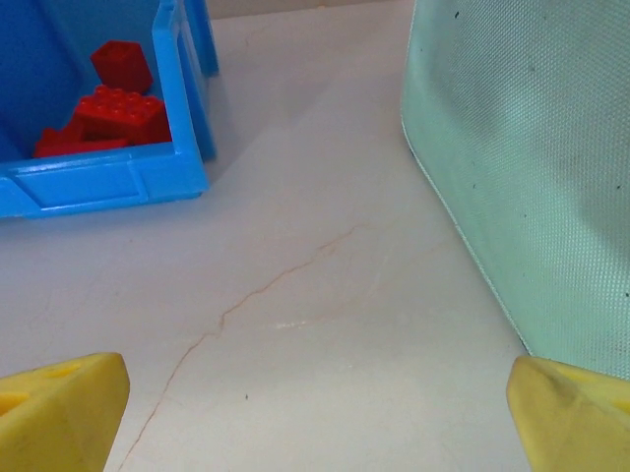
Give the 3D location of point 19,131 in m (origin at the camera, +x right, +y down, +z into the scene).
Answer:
(-0.217, -0.078, 0.283)

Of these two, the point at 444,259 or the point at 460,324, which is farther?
the point at 444,259

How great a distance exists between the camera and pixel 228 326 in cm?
21.8

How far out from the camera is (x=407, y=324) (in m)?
0.214

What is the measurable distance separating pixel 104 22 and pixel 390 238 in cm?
33.5

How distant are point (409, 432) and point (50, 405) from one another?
0.157 metres

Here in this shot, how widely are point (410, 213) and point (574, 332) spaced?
0.124 metres

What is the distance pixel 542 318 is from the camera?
181 millimetres

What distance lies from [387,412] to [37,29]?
1.320 ft

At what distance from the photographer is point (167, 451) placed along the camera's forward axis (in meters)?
0.179

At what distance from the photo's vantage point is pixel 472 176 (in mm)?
217

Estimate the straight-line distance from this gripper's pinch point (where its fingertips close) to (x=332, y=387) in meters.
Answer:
0.110

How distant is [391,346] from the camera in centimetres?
20.6

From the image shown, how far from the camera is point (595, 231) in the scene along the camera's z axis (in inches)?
5.68

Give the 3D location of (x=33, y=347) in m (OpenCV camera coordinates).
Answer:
(-0.157, 0.063, 0.215)

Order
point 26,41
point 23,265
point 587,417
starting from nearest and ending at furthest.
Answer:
point 587,417 < point 23,265 < point 26,41

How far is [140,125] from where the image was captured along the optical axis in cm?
26.6

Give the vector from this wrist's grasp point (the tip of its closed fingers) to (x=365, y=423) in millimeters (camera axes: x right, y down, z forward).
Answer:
(24, 56, 89)

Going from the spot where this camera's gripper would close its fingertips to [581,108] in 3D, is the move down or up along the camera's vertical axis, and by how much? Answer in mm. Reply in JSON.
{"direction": "up", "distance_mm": 80}

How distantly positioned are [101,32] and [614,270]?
1.432ft

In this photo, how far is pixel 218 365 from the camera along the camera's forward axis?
204 mm

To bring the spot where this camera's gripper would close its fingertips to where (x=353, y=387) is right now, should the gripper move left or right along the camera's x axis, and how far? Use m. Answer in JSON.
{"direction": "right", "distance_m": 0.019}

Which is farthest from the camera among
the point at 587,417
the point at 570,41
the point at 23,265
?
the point at 23,265

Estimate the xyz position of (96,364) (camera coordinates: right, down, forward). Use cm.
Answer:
(-4.7, 2.8, 8.3)

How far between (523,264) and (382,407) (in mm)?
98

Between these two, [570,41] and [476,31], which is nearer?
[570,41]
